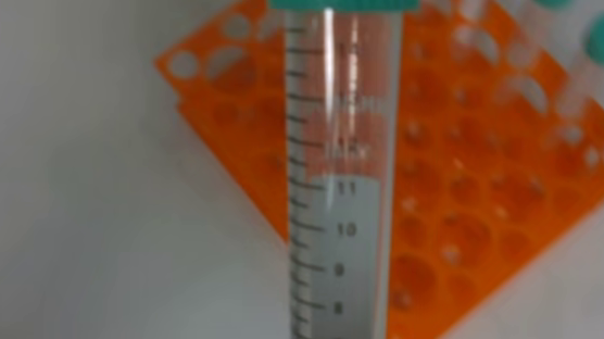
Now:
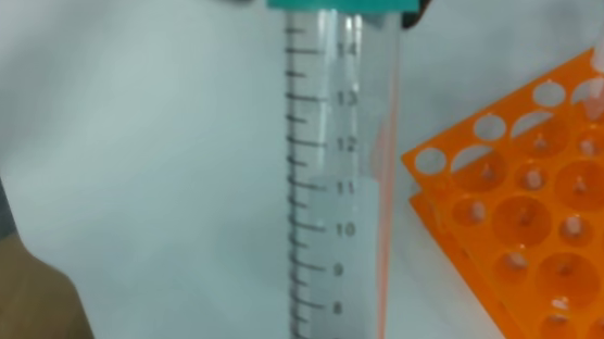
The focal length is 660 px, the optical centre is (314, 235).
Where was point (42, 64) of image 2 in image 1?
out of view
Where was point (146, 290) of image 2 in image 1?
out of view
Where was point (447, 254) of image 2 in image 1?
[217, 157]
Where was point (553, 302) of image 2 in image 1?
hidden
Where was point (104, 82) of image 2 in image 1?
out of view
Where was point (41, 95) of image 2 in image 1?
out of view
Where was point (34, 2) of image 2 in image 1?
out of view
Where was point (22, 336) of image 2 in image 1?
out of view
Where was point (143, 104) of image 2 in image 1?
out of view
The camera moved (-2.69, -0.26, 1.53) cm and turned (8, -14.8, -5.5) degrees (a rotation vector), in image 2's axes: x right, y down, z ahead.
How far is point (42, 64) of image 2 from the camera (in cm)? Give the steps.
In image 1: out of view, so can't triangulate
Depth by eye ~ 47.5 cm
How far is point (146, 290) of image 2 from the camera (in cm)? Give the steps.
In image 1: out of view, so can't triangulate
Depth by eye ~ 39.0 cm
